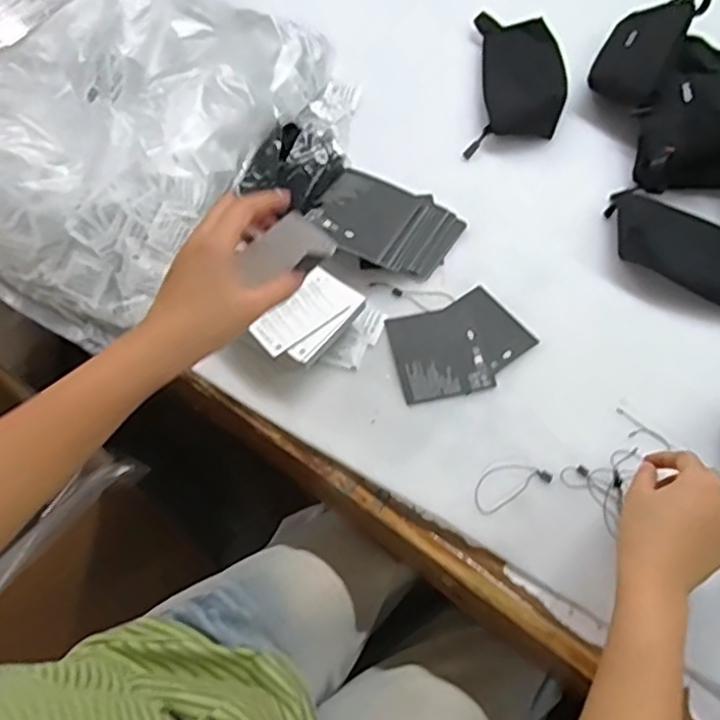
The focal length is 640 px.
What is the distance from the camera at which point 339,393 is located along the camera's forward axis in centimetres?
61.0

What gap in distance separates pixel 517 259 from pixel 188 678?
51.1 centimetres

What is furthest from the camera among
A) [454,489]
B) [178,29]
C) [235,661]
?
[178,29]

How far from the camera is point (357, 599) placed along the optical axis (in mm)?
603

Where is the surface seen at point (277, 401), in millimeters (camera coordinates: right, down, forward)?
(-78, 42, 614)

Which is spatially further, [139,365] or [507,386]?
[507,386]

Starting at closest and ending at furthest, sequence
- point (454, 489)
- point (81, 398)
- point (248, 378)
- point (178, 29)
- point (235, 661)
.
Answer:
point (81, 398) < point (235, 661) < point (454, 489) < point (248, 378) < point (178, 29)

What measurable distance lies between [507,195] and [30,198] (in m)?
0.491

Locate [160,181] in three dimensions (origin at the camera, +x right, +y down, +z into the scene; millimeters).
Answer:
(-193, -170, 651)

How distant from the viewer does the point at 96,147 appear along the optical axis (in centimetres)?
64.9

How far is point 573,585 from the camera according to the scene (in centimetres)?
52.2

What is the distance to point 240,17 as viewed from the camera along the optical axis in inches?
31.55

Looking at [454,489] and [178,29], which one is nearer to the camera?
[454,489]

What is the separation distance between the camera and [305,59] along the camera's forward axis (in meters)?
0.793

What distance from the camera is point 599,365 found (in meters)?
0.620

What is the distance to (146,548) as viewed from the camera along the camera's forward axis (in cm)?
85.4

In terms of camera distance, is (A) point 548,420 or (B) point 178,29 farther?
(B) point 178,29

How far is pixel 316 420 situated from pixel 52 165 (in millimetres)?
355

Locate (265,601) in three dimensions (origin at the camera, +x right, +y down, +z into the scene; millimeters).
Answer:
(-84, 215, 555)

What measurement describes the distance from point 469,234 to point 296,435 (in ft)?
0.977

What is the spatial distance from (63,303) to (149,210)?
12.2 centimetres

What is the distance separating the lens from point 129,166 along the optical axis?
648mm

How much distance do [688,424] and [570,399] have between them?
0.110m
